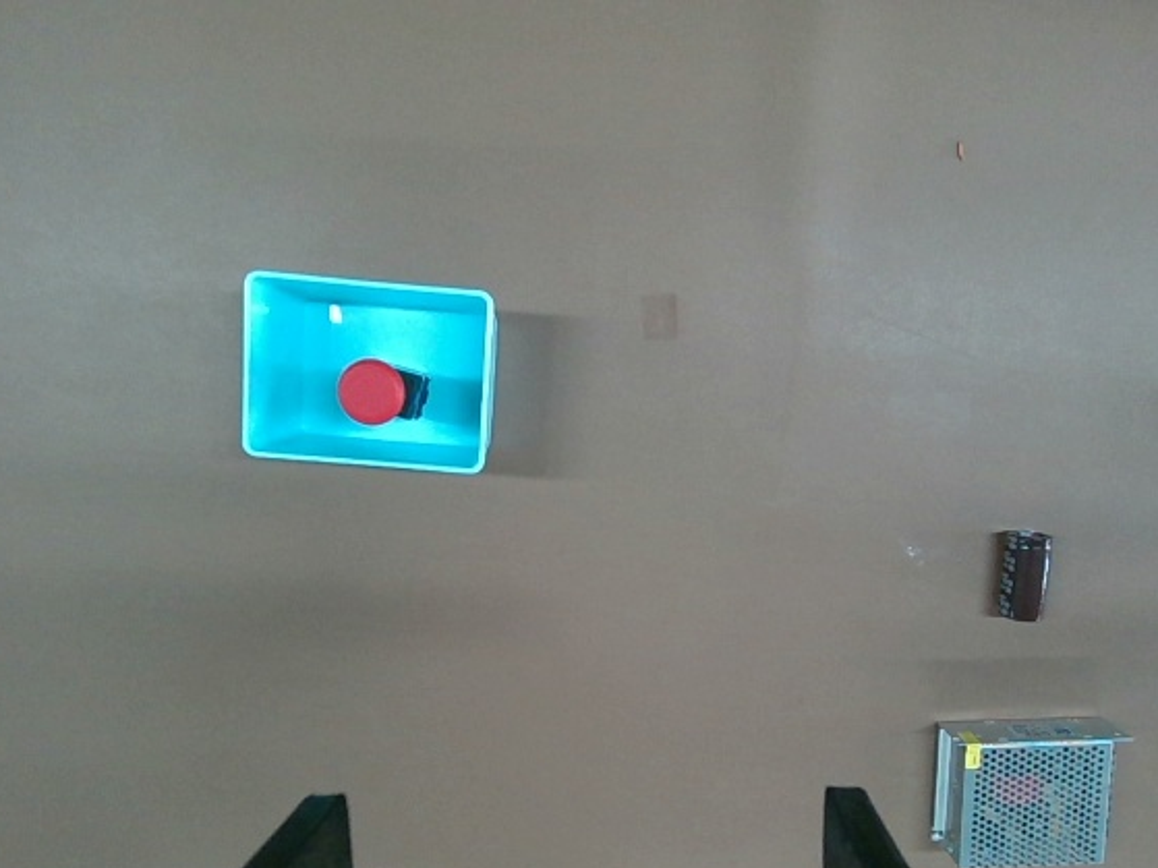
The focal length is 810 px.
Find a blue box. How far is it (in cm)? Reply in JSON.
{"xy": [311, 326], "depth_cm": 53.4}
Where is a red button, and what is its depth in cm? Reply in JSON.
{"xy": [371, 388], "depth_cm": 46.8}
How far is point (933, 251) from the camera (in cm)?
54.4
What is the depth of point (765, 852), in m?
0.611
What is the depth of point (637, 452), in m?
0.559
